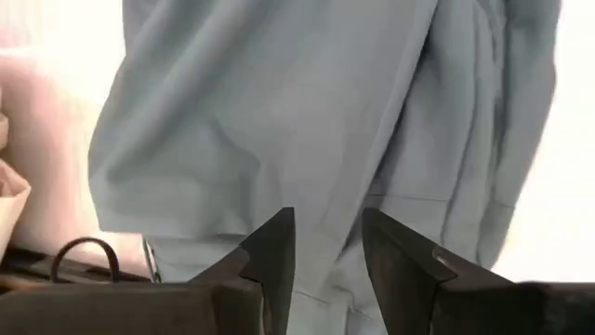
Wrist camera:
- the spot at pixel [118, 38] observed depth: 22.6 centimetres
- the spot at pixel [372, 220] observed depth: 9.5 centimetres
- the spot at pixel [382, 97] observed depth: 16.1 centimetres
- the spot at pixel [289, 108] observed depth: 17.1 centimetres
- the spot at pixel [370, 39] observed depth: 16.0 centimetres
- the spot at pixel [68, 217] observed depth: 27.3 centimetres
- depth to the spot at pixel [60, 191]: 26.8 centimetres
